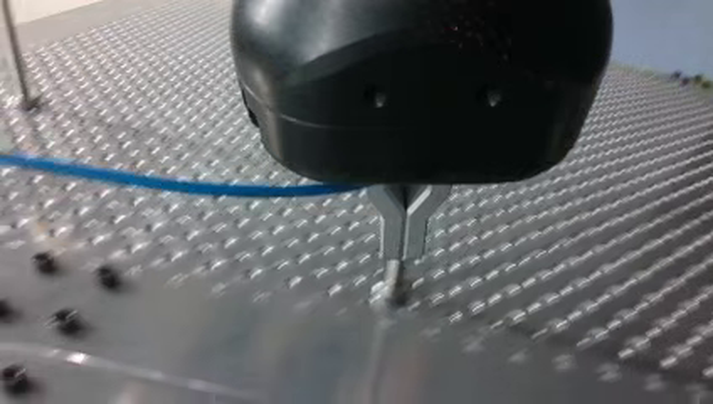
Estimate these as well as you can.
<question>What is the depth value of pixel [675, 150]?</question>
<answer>19.4 inches</answer>
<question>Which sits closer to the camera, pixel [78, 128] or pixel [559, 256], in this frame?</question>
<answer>pixel [559, 256]</answer>
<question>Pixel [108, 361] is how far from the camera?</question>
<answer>7.7 inches</answer>
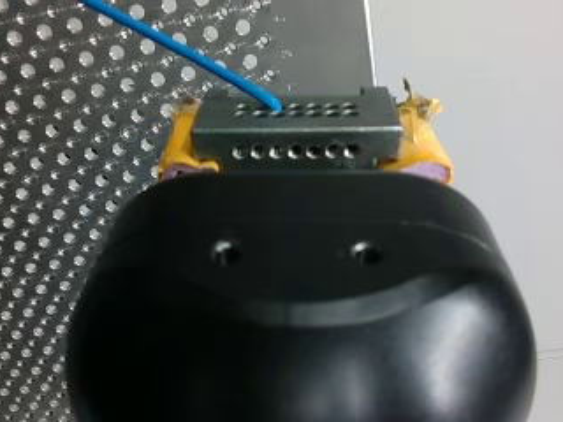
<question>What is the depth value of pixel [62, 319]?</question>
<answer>17.1 inches</answer>
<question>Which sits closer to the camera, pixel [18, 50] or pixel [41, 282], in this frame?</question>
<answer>pixel [18, 50]</answer>
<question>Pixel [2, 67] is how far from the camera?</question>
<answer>13.3 inches</answer>
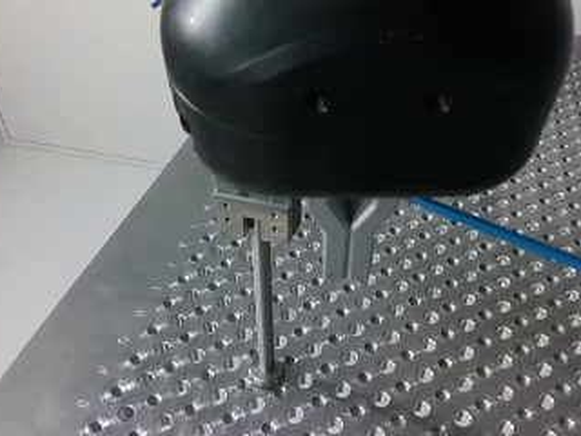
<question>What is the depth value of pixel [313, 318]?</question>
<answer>12.5 inches</answer>
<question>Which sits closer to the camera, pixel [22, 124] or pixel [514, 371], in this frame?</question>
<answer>pixel [514, 371]</answer>
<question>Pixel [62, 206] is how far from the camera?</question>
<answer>57.9 inches</answer>
